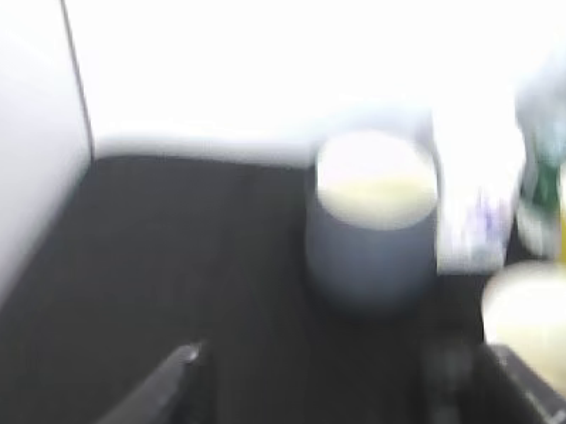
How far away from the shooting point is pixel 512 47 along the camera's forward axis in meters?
0.527

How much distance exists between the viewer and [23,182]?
526 millimetres

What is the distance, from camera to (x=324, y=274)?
46.0cm

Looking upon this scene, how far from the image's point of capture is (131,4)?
558 mm

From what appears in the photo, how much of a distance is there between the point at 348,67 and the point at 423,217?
7.12 inches

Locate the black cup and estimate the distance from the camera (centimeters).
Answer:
(372,248), 43.1 centimeters

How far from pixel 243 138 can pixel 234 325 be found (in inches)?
8.17

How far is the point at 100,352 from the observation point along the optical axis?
446 mm

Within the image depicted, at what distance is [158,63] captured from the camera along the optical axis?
0.584 m

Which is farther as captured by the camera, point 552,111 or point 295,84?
point 295,84

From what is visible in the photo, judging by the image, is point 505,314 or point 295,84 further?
point 295,84

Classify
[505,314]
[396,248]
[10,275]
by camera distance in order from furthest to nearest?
[10,275] → [396,248] → [505,314]

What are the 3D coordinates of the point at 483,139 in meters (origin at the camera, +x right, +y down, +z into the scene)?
(0.132, -0.048, 0.453)

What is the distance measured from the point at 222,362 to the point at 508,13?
1.070 feet

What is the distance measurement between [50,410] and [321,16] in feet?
1.099

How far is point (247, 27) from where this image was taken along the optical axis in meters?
0.553

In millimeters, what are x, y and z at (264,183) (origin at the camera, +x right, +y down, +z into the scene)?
(-15, -24, 585)

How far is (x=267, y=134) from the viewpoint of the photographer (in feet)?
1.995
